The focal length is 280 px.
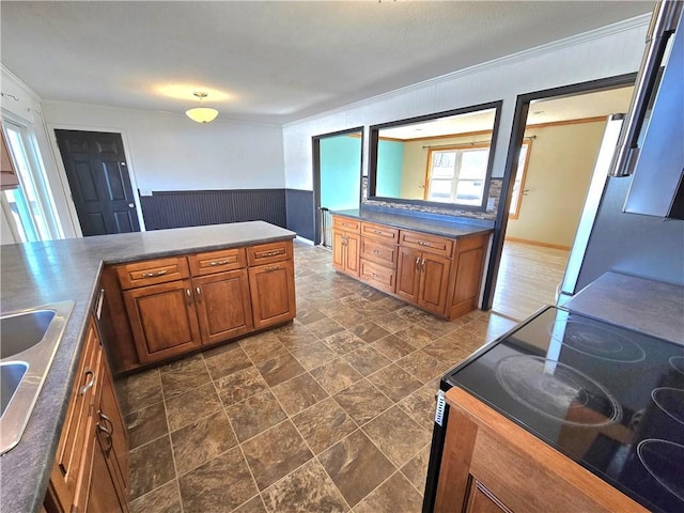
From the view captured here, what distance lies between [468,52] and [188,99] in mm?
3551

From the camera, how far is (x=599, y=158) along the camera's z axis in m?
1.68

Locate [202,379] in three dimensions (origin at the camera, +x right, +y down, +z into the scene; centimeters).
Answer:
(-97, 86, 199)

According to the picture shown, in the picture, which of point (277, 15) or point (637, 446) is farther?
point (277, 15)

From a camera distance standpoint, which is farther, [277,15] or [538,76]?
[538,76]

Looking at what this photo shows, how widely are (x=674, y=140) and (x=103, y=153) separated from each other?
5.91 metres

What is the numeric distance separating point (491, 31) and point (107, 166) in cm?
530

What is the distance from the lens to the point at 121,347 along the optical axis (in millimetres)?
1913

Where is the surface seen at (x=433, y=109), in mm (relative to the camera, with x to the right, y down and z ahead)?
(995, -1601, 3096)

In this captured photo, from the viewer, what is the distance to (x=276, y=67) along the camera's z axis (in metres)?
2.73

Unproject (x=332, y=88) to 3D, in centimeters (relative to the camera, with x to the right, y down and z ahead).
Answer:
(-11, -199, 335)

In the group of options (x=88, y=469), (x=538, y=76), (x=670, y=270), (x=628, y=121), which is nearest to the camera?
(x=628, y=121)

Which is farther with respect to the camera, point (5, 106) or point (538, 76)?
point (5, 106)

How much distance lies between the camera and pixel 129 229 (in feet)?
15.8

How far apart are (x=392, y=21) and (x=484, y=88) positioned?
1.26 m

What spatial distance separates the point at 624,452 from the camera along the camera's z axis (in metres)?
0.58

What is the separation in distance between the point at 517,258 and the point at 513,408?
5045 mm

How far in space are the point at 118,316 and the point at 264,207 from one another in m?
4.43

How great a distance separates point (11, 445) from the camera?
561 millimetres

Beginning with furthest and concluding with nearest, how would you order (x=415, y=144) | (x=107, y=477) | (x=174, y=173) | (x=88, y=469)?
(x=415, y=144)
(x=174, y=173)
(x=107, y=477)
(x=88, y=469)

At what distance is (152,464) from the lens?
1.41 metres

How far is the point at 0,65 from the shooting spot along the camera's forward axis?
102 inches

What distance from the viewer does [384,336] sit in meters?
2.53
